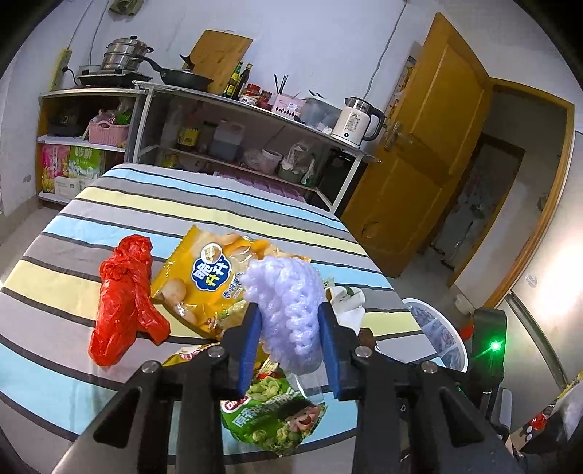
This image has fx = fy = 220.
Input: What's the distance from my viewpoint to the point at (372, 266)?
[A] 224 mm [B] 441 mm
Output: [B] 441 mm
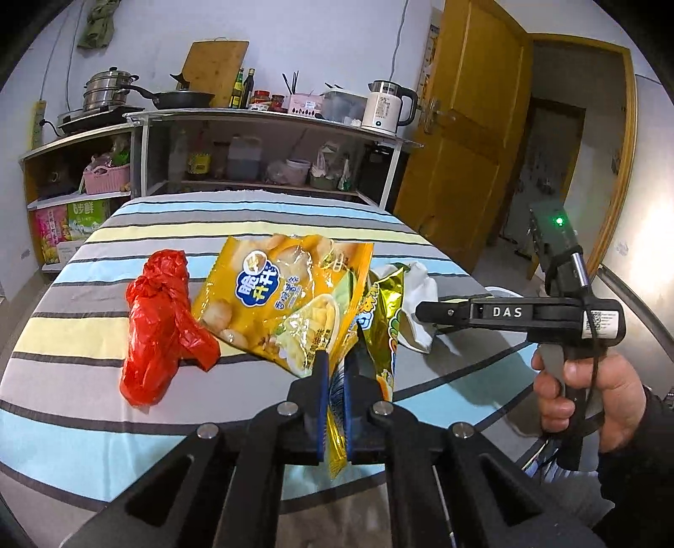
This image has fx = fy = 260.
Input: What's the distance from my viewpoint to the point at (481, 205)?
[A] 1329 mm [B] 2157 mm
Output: [A] 1329 mm
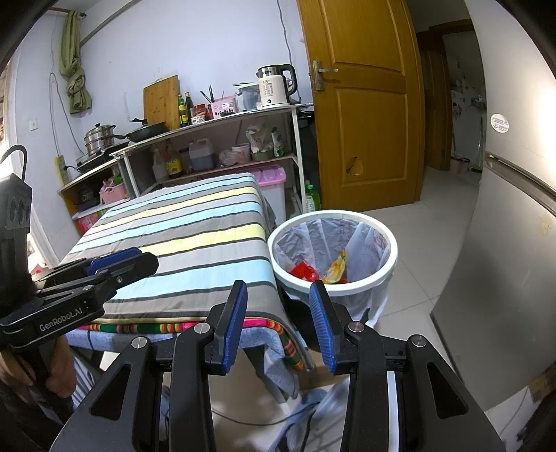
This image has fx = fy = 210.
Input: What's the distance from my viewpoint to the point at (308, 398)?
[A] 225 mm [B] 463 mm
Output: [B] 463 mm
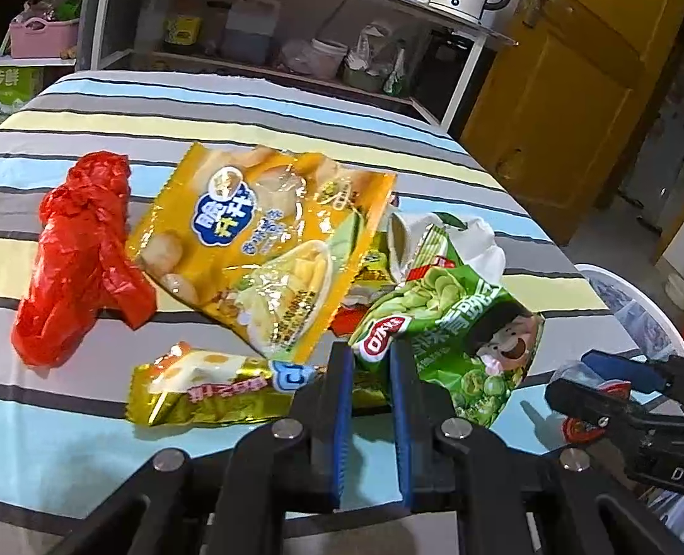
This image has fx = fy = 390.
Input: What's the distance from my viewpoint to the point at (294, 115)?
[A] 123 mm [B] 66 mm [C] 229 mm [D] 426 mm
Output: [D] 426 mm
